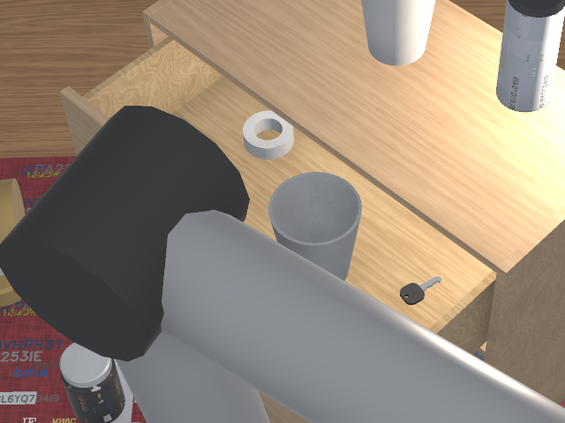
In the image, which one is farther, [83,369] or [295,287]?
[83,369]

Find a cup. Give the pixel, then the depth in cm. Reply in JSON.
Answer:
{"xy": [317, 218], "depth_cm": 130.3}

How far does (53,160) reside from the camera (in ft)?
5.96

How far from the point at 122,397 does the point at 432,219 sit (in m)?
0.54

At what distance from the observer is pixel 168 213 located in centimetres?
72.8

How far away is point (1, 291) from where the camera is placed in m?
1.64

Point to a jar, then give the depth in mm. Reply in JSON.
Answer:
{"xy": [92, 385], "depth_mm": 1476}

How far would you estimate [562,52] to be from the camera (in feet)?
10.06

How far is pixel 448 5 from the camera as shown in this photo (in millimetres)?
1342

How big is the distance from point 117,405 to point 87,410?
0.04 meters

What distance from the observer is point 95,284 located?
0.70 m

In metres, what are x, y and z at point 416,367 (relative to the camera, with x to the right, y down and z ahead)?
(0.073, 0.086, 0.702)

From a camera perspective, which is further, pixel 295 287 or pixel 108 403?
pixel 108 403

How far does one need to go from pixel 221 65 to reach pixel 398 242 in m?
0.26

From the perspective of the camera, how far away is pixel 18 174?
1.80m

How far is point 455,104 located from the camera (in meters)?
1.26

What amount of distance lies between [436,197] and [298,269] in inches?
18.75

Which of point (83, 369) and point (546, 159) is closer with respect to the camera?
point (546, 159)

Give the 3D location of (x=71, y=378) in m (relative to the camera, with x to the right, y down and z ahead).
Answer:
(-0.242, 0.192, 1.471)
